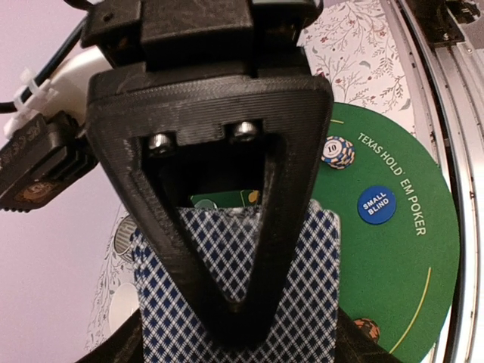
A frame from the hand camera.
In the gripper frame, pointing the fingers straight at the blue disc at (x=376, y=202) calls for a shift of 6.4 inches right and 2.3 inches down.
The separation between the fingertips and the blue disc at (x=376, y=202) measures 9.7 inches.
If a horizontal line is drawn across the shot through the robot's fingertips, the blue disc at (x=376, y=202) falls above it.
